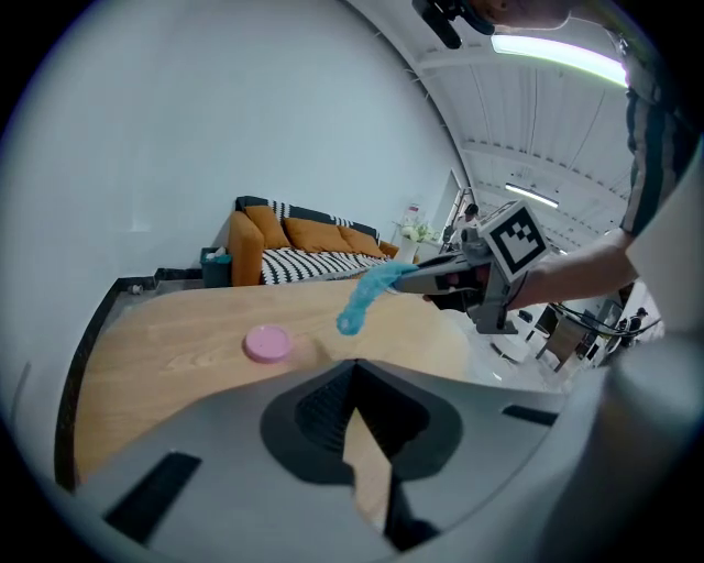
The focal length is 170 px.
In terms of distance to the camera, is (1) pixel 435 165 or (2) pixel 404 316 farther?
(1) pixel 435 165

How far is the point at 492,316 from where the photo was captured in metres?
0.172

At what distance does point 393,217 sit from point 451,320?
1873mm

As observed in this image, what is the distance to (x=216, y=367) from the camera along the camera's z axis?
18.6 centimetres

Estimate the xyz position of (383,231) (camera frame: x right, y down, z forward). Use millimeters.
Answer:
(405, -675, 2169)

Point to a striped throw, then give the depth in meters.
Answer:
[320,265], 0.966 meters

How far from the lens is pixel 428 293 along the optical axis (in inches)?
7.74

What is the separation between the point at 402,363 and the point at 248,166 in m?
1.359

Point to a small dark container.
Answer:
(217, 265)

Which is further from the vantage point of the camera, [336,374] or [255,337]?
[255,337]

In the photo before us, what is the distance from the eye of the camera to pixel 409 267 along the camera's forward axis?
0.225m

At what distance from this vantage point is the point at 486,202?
167.71 inches

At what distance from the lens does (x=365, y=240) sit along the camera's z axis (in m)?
1.645

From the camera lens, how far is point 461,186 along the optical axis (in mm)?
3424

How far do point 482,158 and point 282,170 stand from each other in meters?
3.903

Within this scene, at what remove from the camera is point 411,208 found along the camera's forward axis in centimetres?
217.4

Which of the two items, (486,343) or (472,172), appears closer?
(486,343)

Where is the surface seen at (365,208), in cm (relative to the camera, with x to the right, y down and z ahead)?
(14.0, -82.2, 177.3)

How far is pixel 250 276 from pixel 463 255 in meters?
0.739
